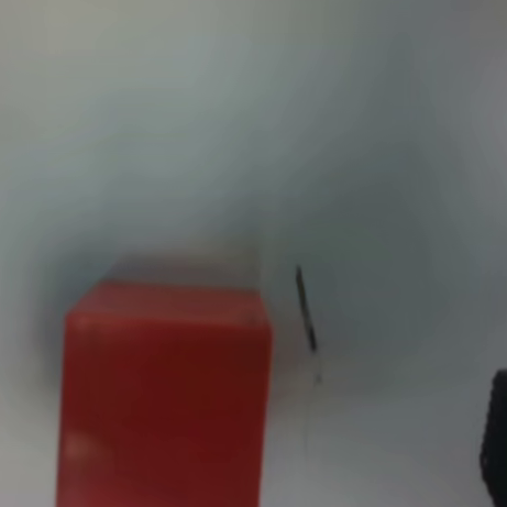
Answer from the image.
> Along the gripper's pointing direction, how far is the fingertip plane from the red cube, in millimetres? Answer in a sentence.
The approach depth from the fingertips to the red cube is about 5 millimetres.
> Gripper needs to face the red cube. What's the shift across and up/down, in millimetres? Answer in a sentence.
Depth aside, aligning with the red cube needs a move of 7 millimetres to the left and 0 millimetres up.
